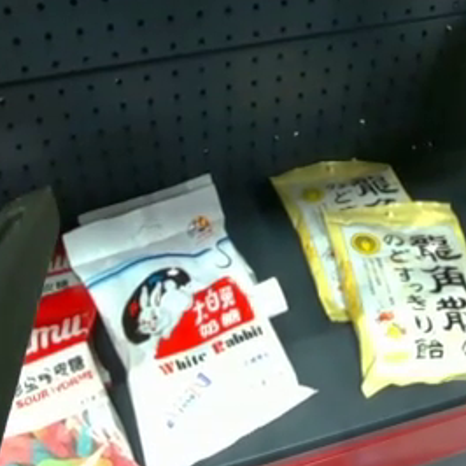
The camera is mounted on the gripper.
camera to the white snack bag located at (160, 268) distance pls
I need it in cm. -> 48.2
How wide is the white snack bag located at (160, 268) from the gripper's point of view? I need it in cm. -> 12.3
What is the longest dimension of the white snack bag located at (160, 268)? I need it in cm. -> 20.8
